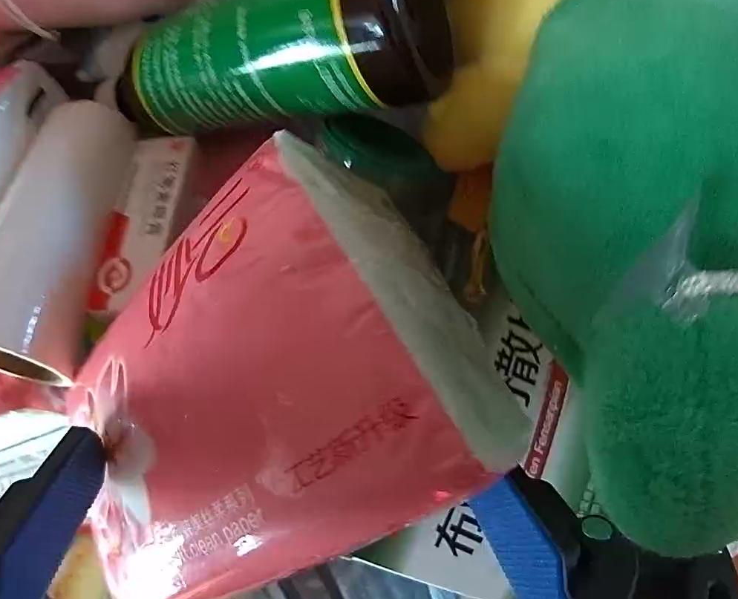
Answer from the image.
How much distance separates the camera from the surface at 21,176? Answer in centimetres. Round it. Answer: 12 cm.
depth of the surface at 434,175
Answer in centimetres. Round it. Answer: 15 cm.
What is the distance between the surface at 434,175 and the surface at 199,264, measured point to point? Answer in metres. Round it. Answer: 0.09 m.
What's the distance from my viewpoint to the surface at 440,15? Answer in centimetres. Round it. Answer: 11 cm.
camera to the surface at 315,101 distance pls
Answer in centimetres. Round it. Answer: 12 cm.
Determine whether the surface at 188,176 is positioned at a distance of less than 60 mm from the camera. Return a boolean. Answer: False
